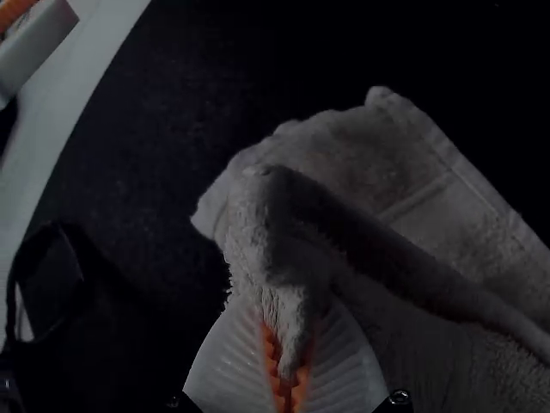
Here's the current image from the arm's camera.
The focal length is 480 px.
> How far is the towel at [369, 163] from where the picture was taken (centimeters)? Just the number.
17.7
> Tell me how far into the scene the point at [453, 163] sits, measured from the camera. [centimeters] Just the number.
18.2
> Find the distance between the point at [406, 309] and the camera. [centimeters] Just the number.
14.9
